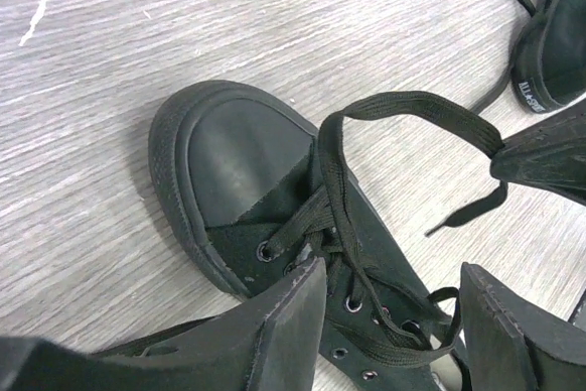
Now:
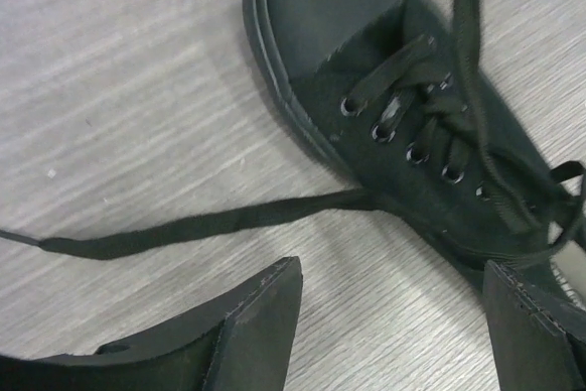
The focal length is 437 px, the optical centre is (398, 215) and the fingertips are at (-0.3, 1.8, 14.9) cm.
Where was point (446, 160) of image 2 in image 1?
[349, 292]
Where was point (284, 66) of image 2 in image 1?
[200, 213]
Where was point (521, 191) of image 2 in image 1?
[407, 313]
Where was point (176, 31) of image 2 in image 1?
[54, 160]
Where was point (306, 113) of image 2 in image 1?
[220, 257]
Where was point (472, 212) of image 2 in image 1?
[369, 332]
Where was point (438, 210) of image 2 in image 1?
[342, 335]
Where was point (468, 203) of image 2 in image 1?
[366, 326]
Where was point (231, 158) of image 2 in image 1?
[121, 293]
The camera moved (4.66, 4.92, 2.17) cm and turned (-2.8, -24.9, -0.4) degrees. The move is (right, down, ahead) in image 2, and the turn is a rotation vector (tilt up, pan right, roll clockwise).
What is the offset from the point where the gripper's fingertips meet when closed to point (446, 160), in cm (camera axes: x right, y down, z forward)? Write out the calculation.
In image 1: (349, 292)
Lens distortion: small
With the camera's turn undone = (349, 292) rotated by (2.8, 24.9, 0.4) degrees = (543, 273)
Disparity in y = 273 - 160 = 113 px
Pixels from centre = 273 - 215 = 58 px
Depth = (focal length · move down - pixels from centre · move ahead) / disparity = (437 · 4.92 - 58 · 2.17) / 113 = (2150.04 - 125.86) / 113 = 2024.18 / 113 = 17.9 cm
Right of the camera = (x - centre x) · depth / focal length = (446 - 398) · 17.9 / 437 = 2.0 cm
Down from the camera = (y - centre y) · depth / focal length = (160 - 215) · 17.9 / 437 = -2.3 cm
Offset = (right, down, depth) - fingertips = (2.0, -2.3, 17.9) - (-0.3, 1.8, 14.9) = (2.3, -4.1, 3.0) cm
Between the fingers? no
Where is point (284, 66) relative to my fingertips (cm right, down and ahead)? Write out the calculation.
In image 1: (200, 213)
Lens distortion: small
With the camera's turn undone = (200, 213) rotated by (2.8, 24.9, 0.4) degrees = (402, 192)
Disparity in y = 192 - 66 = 126 px
Pixels from centre = 192 - 215 = -23 px
Depth = (focal length · move down - pixels from centre · move ahead) / disparity = (437 · 4.92 - (-23) · 2.17) / 126 = (2150.04 - (-49.91)) / 126 = 2199.95 / 126 = 17.5 cm
Right of the camera = (x - centre x) · depth / focal length = (284 - 398) · 17.5 / 437 = -4.6 cm
Down from the camera = (y - centre y) · depth / focal length = (66 - 215) · 17.5 / 437 = -6.0 cm
Offset = (right, down, depth) - fingertips = (-4.6, -6.0, 17.5) - (-0.3, 1.8, 14.9) = (-4.3, -7.8, 2.6) cm
Between the fingers? no
